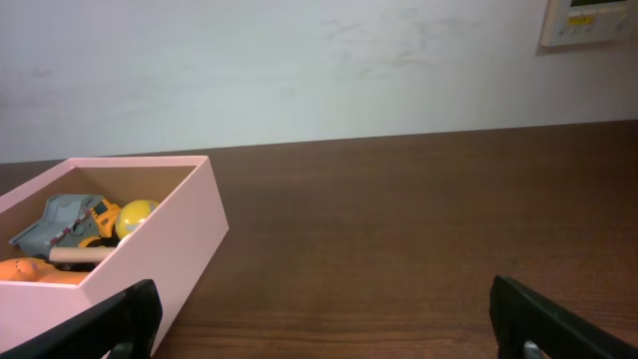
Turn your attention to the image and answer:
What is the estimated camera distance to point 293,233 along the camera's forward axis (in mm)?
391

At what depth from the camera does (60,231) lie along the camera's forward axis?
324 millimetres

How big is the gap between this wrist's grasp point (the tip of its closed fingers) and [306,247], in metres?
0.28

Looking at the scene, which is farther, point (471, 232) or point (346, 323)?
point (471, 232)

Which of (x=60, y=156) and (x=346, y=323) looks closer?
(x=346, y=323)

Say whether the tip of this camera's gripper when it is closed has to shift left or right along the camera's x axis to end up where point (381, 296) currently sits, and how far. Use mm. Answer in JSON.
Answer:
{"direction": "right", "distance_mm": 61}

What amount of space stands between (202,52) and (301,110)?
0.645ft

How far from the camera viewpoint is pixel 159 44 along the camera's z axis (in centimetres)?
55.2

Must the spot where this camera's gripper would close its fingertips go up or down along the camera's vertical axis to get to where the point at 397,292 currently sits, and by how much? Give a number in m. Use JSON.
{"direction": "down", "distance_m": 0.072}

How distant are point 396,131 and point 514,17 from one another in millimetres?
255

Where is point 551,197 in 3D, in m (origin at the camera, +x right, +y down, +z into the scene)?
(0.297, 0.025, 0.403)

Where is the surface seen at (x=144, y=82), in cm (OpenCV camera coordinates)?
(-31.3, -17.5, 58.5)

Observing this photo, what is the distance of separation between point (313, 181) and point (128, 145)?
414mm

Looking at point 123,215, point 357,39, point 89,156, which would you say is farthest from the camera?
point 89,156

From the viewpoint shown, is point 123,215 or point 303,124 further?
point 303,124

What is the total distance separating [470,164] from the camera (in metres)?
0.50

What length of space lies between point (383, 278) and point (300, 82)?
384mm

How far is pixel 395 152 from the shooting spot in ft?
1.82

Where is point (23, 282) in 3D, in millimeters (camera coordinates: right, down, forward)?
(-205, 73, 224)

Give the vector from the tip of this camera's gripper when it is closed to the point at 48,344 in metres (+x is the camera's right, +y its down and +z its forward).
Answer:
(-0.050, -0.004, -0.035)

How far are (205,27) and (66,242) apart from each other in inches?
15.29

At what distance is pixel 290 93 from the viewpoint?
58.5 centimetres

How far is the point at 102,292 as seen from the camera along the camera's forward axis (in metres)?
0.22

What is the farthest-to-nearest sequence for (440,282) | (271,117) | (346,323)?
(271,117) → (440,282) → (346,323)

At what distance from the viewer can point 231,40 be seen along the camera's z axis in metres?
0.55

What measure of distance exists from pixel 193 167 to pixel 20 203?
0.18 m

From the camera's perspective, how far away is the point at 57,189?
374 millimetres
